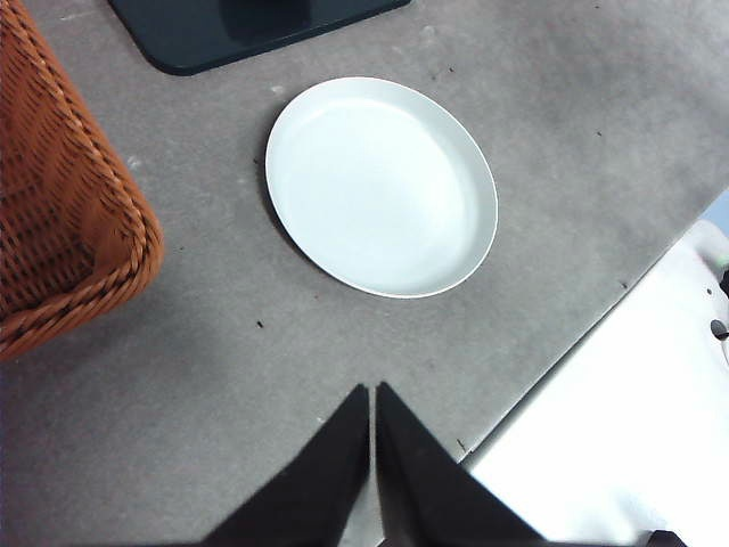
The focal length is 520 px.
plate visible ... Y
